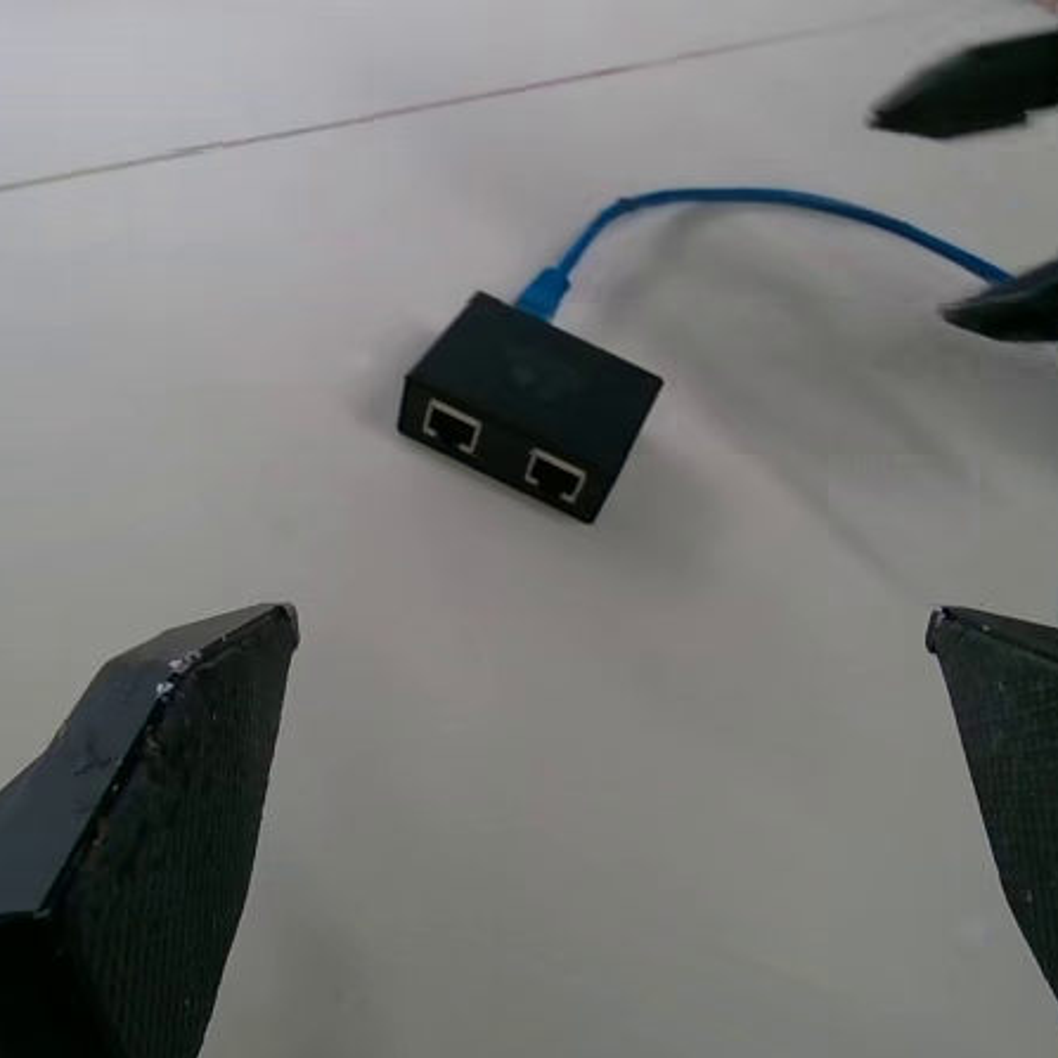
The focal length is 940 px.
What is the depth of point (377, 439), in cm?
21.8
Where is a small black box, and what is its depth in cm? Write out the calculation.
Location: (512, 396)
Endpoints: (427, 354), (626, 453)
Size in pixels = √((626 - 427)² + (453 - 354)²) = 222 px
Real size ≈ 5.2 cm
Distance from the camera = focal length × real size / size in pixels = 940 × 5.2 / 222 = 22.0 cm
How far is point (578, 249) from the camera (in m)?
0.281
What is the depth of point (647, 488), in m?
0.231
